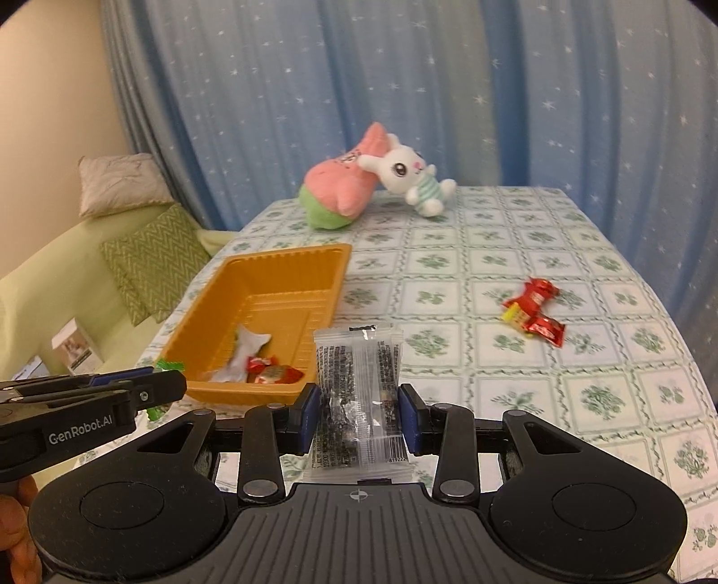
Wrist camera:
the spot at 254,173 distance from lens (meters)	1.186
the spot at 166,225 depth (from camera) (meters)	1.191
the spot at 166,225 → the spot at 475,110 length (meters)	1.199
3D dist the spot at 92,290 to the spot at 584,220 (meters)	1.602
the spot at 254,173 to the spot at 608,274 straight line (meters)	1.206
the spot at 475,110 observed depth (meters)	0.662
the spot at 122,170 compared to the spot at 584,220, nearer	spot at 584,220
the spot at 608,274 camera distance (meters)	0.421
